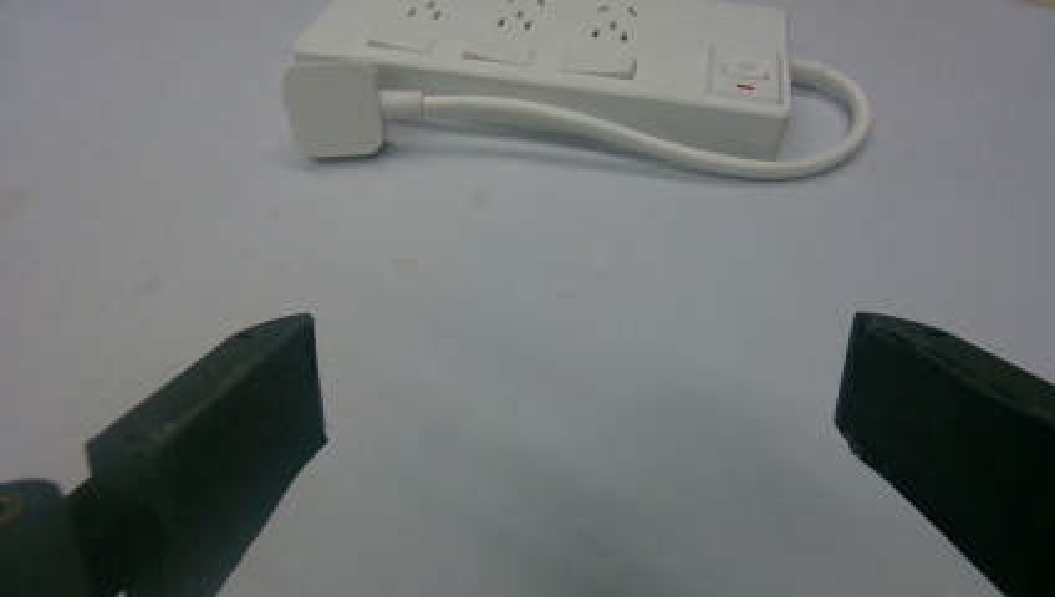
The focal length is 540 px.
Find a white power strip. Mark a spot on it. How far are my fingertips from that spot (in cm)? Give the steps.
Where the fingertips would meet: pixel (569, 329), depth ≈ 11.2 cm
White power strip: pixel (658, 75), depth ≈ 21.8 cm
Forward = object depth - fingertip depth = 21.8 - 11.2 = 10.6 cm
Right of the fingertips ≈ 4.4 cm
Down from the fingertips ≈ -9.6 cm
Total distance = sqrt(forward^2 + right^2 + down^2) = sqrt(10.6^2 + 4.4^2 + (-9.6)^2) = 15.0 cm
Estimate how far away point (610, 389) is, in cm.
16.3
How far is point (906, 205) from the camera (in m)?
0.207
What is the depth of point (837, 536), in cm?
13.7
